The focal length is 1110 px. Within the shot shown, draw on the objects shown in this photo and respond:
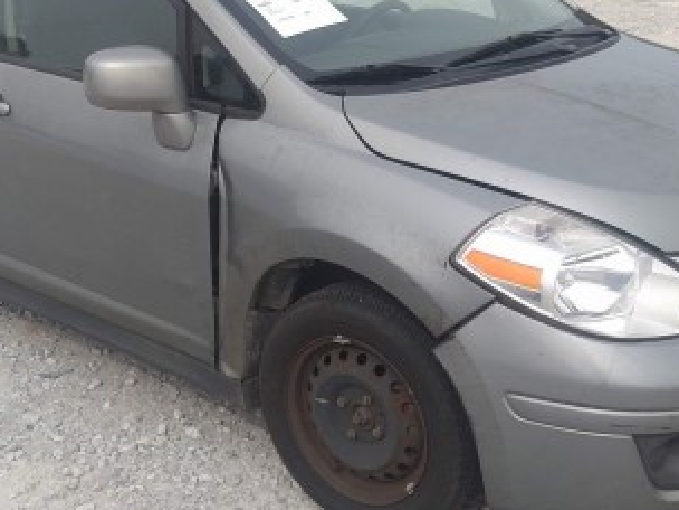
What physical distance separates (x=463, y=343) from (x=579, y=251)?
1.11 feet

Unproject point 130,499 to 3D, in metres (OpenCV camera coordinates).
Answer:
(-0.61, 0.72, 3.24)

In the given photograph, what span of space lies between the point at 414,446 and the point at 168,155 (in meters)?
1.07

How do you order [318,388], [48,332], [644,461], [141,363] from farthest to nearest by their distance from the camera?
[48,332], [141,363], [318,388], [644,461]

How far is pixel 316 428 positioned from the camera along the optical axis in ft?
9.99

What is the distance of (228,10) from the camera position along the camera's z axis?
3087 mm

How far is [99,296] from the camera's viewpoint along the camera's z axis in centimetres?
351

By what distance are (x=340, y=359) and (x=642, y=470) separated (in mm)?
818

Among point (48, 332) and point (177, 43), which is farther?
point (48, 332)

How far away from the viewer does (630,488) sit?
2.53m

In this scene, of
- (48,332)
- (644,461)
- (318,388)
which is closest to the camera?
(644,461)

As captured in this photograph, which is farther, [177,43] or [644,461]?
[177,43]

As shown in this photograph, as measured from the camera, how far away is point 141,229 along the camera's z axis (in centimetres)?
326

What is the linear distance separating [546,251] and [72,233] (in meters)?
1.65

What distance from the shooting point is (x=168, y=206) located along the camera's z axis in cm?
316

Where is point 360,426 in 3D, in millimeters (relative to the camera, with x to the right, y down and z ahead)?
(56, 451, 2915)

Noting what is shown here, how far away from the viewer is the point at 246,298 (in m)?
3.04

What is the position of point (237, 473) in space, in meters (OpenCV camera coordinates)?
(-0.31, 0.66, 3.35)

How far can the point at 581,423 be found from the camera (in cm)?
247

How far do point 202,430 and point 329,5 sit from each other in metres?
1.41

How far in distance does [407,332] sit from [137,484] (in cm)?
113

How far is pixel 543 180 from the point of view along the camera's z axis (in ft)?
8.58

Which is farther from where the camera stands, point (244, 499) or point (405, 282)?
point (244, 499)
